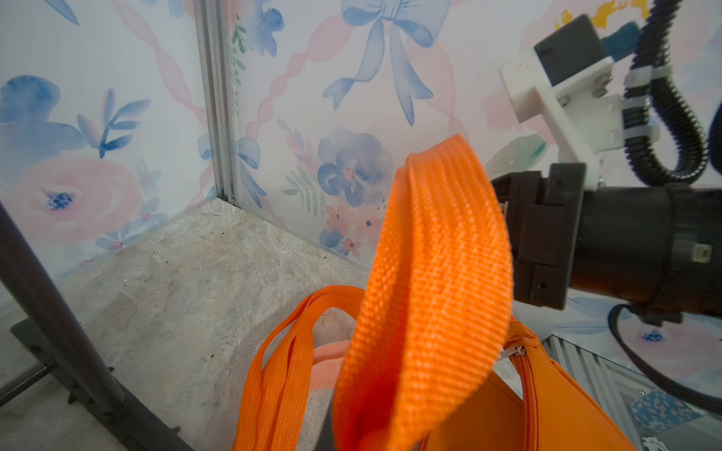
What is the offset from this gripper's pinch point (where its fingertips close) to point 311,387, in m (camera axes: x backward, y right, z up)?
(-0.214, -0.054, -0.131)

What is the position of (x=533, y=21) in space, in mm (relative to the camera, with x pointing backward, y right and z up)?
(-284, 200, 219)

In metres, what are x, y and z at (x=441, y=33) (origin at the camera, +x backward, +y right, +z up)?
(-0.321, 0.109, 0.233)

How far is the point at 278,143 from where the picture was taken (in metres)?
0.49

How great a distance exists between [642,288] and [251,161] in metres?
0.58

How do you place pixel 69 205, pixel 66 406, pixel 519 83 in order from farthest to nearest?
pixel 69 205, pixel 66 406, pixel 519 83

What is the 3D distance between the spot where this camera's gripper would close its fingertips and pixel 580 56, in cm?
18.7

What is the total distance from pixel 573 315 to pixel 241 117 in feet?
2.31

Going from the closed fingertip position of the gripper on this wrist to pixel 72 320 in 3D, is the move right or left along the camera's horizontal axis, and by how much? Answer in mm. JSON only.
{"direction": "left", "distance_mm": 192}

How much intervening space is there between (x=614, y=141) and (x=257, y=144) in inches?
20.72

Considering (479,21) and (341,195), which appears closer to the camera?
(479,21)

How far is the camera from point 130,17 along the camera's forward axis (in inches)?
13.00

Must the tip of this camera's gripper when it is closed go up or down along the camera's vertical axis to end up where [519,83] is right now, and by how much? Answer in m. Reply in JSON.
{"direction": "up", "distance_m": 0.134}

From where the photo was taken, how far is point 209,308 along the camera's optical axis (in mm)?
359

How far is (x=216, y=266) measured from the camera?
1.360 ft

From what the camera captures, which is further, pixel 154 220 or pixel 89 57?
pixel 154 220

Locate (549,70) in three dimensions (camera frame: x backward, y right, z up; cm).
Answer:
(-14.4, 11.1, 8.5)

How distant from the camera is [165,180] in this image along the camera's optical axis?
1.493 ft

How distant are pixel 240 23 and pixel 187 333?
0.45m

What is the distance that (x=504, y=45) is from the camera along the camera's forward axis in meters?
0.30

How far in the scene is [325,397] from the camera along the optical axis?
0.31m

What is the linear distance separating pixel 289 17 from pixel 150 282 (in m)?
0.42

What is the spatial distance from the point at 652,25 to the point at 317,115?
0.39m

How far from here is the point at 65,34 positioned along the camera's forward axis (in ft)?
0.94

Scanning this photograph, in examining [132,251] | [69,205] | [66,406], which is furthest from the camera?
[132,251]

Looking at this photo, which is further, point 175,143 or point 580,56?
point 175,143

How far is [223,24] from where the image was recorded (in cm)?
41.3
